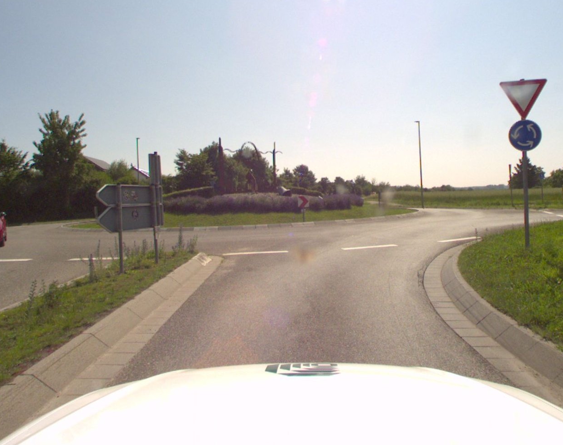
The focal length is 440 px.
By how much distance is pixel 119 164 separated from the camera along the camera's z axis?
55271 mm

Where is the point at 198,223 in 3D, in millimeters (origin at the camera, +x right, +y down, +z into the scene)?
(-3885, -3, 20891)

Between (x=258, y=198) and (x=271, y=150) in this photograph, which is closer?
(x=258, y=198)

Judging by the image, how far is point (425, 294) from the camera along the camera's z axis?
6.69 metres

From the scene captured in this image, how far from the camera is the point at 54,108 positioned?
45.2 meters

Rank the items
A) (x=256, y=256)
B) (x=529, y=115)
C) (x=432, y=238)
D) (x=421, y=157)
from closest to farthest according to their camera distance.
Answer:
1. (x=529, y=115)
2. (x=256, y=256)
3. (x=432, y=238)
4. (x=421, y=157)

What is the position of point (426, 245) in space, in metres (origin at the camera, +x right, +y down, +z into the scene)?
(3.88, 0.58, 11.72)

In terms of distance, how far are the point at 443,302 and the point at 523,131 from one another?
4.28m

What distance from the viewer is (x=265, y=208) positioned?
73.5ft

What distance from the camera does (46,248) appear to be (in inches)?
552

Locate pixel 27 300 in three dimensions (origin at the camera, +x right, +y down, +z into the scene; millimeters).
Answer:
(-3497, 1045, 6275)

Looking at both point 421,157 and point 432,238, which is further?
point 421,157

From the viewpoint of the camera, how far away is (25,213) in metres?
44.6

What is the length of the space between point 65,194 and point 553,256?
4773 centimetres

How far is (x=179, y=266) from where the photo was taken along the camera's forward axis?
27.9 feet

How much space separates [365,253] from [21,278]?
732 centimetres

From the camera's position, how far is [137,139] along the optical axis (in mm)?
44654

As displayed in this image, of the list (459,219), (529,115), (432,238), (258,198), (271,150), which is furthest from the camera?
(271,150)

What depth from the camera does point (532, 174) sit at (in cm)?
3511

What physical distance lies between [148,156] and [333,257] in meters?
4.60

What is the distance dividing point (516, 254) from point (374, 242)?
15.5ft

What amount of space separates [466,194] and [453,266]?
42685 millimetres
